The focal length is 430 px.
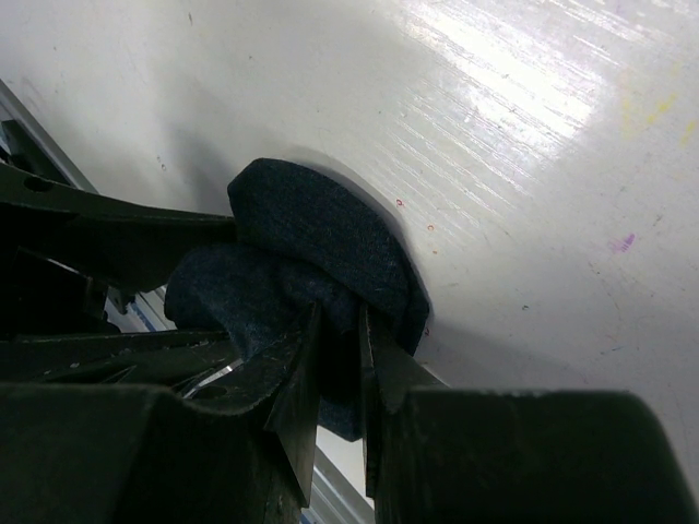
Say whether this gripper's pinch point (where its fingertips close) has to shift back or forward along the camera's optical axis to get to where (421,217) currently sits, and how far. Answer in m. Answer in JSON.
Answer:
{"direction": "back", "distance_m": 0.029}

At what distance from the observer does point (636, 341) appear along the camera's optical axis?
0.09 meters

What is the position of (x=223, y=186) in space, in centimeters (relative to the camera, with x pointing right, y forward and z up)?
(-5.8, 18.4, 3.2)

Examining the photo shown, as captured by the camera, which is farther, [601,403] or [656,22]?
[656,22]

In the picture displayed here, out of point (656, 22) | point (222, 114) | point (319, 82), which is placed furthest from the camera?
point (222, 114)

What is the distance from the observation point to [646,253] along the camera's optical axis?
85 mm

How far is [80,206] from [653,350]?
0.18 metres

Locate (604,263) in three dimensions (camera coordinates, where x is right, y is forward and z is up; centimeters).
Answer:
(5.3, 9.1, -0.1)

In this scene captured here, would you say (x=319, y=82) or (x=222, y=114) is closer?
(x=319, y=82)

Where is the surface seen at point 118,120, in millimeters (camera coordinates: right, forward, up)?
(-130, 231, 76)

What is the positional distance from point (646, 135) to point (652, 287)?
31 mm

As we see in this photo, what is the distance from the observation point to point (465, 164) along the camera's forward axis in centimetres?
10.4

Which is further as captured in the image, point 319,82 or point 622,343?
point 319,82

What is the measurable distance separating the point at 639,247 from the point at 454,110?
4.9 cm

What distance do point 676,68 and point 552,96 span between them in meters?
0.02

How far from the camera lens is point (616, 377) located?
0.10 metres

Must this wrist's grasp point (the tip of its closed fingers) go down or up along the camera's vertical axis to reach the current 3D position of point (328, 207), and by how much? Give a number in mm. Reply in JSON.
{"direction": "up", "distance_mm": 35}

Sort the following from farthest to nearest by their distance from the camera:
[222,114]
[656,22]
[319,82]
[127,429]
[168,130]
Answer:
[168,130] > [222,114] > [319,82] > [656,22] > [127,429]

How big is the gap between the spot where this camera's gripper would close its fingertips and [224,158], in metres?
0.08

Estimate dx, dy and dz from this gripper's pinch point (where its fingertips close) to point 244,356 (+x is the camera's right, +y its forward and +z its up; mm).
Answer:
(-35, 1, -15)

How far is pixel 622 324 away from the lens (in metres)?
0.09

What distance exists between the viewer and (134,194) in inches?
10.17

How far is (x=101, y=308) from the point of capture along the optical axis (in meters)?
0.20

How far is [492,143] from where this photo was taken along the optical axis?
0.10 meters

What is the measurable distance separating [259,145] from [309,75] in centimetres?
3.9

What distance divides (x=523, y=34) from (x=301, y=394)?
8.6 centimetres

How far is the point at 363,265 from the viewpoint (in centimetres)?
13.4
